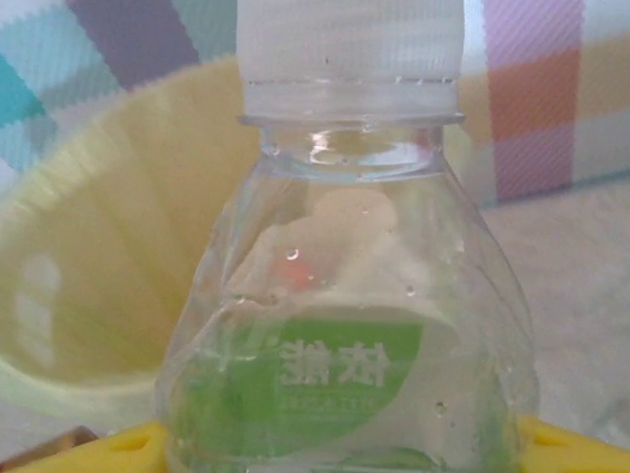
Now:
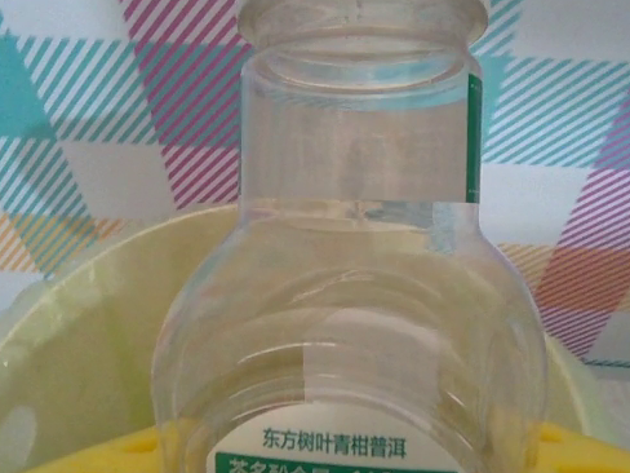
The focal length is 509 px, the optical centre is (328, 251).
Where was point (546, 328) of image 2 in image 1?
[521, 160]
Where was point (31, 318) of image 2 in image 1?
[29, 189]
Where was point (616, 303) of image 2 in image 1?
[573, 111]
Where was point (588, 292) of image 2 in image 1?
[541, 109]
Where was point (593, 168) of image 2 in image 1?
out of view
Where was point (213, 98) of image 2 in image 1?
[149, 29]
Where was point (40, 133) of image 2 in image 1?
[37, 109]
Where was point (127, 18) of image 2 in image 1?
out of view
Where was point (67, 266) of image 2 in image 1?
[50, 156]
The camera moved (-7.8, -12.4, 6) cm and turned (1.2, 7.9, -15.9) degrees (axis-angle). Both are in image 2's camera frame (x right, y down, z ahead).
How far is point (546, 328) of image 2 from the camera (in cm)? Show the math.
Match in image 1: (521, 160)
Lens distortion: small
With the camera's turn undone = (521, 160) rotated by (-1.2, -7.9, 15.9) degrees = (460, 219)
Shift in y = 219 - 328 = -109 px
Pixels from centre = 219 - 251 = -32 px
Depth = (focal length * move down - pixels from centre * move ahead) / shift = (509 * (-12.4) - (-32) * 6) / (-109) = (-6311.6 - (-192)) / (-109) = -6119.6 / (-109) = 56.1 cm
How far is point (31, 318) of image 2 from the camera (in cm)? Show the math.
Match in image 1: (29, 189)
Lens distortion: small
With the camera's turn undone = (29, 189) rotated by (-1.2, -7.9, 15.9) degrees = (-41, 97)
Shift in y = 97 - 318 = -221 px
Pixels from centre = 97 - 251 = -154 px
Depth = (focal length * move down - pixels from centre * move ahead) / shift = (509 * (-12.4) - (-154) * 6) / (-221) = (-6311.6 - (-924)) / (-221) = -5387.6 / (-221) = 24.4 cm
